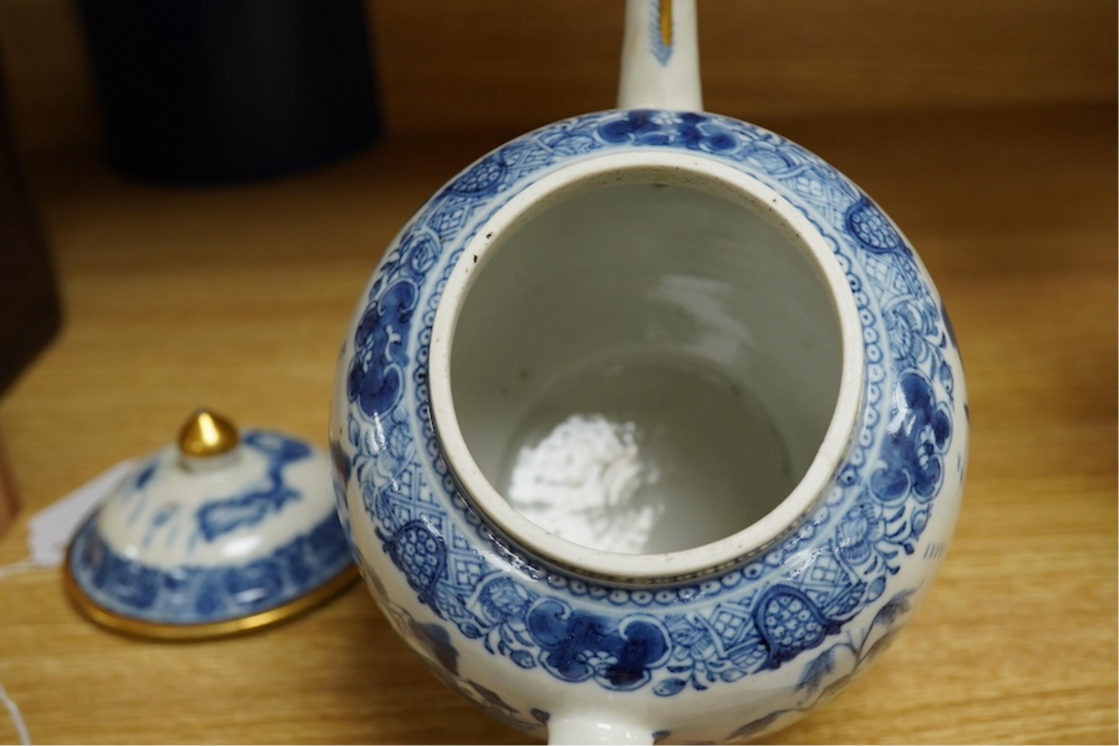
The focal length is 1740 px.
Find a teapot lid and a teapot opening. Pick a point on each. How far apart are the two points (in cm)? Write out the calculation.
Teapot lid: pixel (213, 537), depth ~ 34.9 cm
Teapot opening: pixel (645, 367), depth ~ 36.8 cm
Offset in the image plane ~ 9.4 cm
Depth offset = 36.8 - 34.9 = 1.9 cm
Distance = sqrt(offset in the image plane**2 + depth offset**2) = sqrt(9.4**2 + 1.9**2) = 9.6 cm
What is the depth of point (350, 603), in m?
0.357
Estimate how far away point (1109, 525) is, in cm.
36.6
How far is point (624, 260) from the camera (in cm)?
35.2
